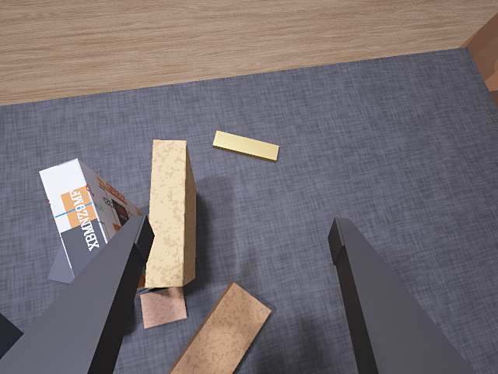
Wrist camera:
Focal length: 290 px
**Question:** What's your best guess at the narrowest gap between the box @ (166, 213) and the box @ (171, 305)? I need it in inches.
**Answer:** 0.3 inches

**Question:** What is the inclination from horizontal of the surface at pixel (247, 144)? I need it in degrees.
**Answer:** 0 degrees

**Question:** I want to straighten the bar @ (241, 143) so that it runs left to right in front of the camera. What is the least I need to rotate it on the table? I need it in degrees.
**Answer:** 12 degrees

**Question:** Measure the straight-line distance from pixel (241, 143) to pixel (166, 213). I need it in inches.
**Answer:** 8.4 inches

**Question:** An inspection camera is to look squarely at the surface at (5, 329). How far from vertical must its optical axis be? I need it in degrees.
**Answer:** 90 degrees

